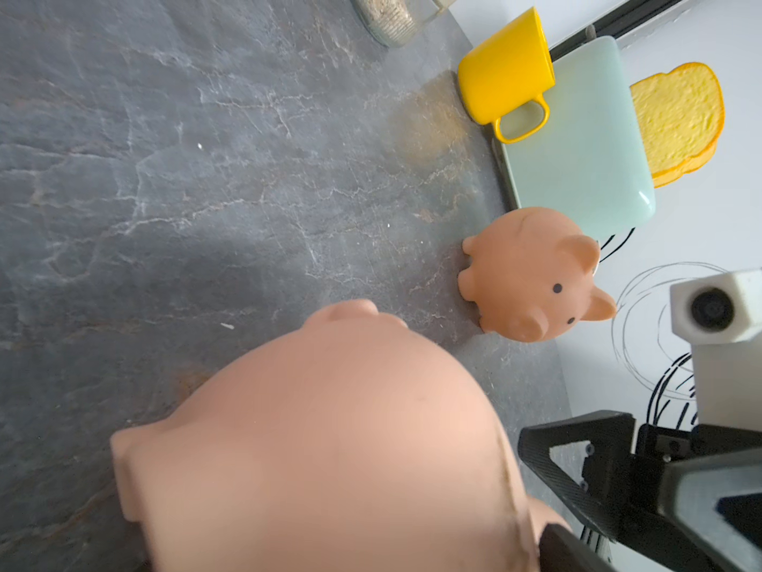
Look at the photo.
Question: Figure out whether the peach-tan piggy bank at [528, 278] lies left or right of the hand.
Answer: Right, judging by the image.

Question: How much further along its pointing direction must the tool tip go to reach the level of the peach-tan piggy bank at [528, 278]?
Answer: 21.2 centimetres ahead.

